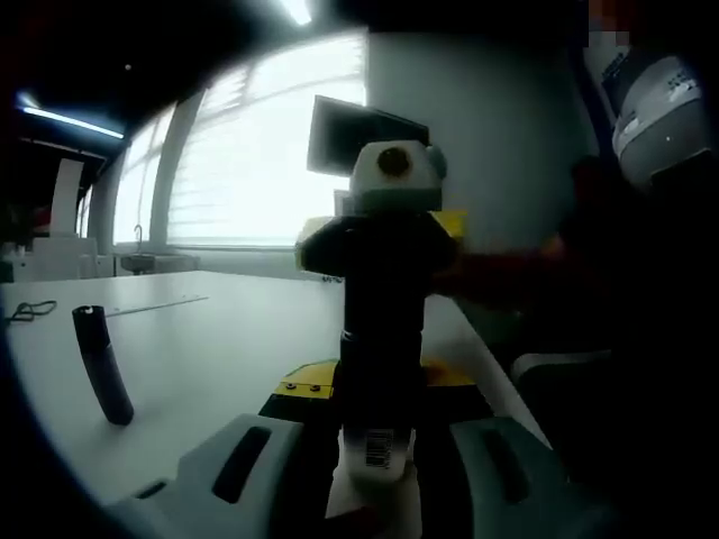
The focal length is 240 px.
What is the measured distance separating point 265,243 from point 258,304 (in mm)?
1049

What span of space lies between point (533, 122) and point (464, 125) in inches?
19.60

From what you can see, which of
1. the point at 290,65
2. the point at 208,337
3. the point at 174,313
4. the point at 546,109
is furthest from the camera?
the point at 290,65

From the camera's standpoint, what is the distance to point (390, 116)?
40.23 inches

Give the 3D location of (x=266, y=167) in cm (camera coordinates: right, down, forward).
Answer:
(-68.1, -62.9, 142.9)

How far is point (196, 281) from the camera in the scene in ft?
2.425

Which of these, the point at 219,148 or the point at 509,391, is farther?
the point at 219,148

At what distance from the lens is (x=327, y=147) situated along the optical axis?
2.974ft

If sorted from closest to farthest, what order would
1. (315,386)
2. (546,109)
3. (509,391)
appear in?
(315,386) < (509,391) < (546,109)

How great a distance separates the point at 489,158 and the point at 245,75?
2225 millimetres

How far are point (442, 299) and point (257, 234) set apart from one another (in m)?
1.271

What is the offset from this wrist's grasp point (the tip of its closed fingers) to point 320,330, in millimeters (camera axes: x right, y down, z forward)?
(-70, 58, 231)

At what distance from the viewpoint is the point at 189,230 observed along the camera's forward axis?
1.611 m

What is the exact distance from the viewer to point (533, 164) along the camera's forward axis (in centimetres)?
106.6

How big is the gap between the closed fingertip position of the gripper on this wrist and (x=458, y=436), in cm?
7.9

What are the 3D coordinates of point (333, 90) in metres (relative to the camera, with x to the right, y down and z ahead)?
(-0.238, -1.181, 1.336)

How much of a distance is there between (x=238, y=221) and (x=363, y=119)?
108.9 centimetres

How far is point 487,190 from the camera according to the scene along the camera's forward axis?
114.1 cm

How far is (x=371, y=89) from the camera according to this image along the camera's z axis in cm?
128.0

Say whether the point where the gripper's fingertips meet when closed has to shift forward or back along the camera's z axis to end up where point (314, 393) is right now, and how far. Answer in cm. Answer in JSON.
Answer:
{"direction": "back", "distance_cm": 4.5}

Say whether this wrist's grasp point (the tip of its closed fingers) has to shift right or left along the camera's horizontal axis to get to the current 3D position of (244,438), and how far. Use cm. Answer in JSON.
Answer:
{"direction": "left", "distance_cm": 3.3}

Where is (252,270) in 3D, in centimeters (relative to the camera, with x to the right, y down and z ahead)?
(-76.7, 6.1, 146.0)

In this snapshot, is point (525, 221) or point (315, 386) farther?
point (525, 221)

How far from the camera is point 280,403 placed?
0.071 meters

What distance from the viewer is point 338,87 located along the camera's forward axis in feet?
4.361

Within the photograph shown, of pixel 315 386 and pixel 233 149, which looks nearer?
pixel 315 386

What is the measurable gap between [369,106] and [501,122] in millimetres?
835
